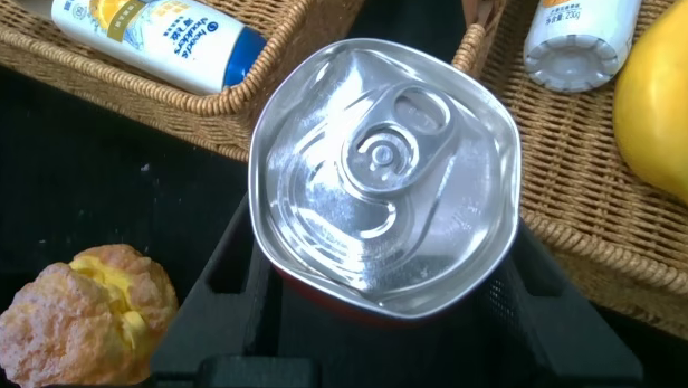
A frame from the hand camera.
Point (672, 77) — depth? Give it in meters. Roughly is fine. It's 0.18 m away.
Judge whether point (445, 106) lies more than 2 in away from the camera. yes
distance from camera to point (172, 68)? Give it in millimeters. About 223 mm.
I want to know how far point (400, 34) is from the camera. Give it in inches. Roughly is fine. 10 in from the camera.
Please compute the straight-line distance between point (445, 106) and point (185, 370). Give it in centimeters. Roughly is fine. Roughly 9 cm.
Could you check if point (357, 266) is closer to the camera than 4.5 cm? no
